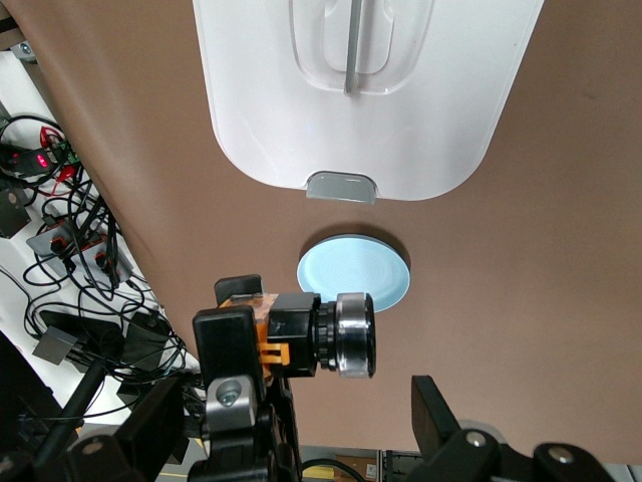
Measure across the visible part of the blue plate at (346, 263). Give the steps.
Real span ≈ 18.2 cm
Edges: (300, 261), (409, 280)
Apparent span = √((409 − 300)² + (280 − 261)²) = 111 px
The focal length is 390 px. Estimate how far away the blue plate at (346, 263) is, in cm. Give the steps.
Depth = focal length × real span / apparent span = 390 × 18.2 / 111 = 63.9 cm
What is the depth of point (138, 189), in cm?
59.5
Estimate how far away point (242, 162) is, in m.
0.358
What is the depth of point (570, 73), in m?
0.417
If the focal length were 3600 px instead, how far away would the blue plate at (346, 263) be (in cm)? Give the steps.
Depth = focal length × real span / apparent span = 3600 × 18.2 / 111 = 590.3 cm
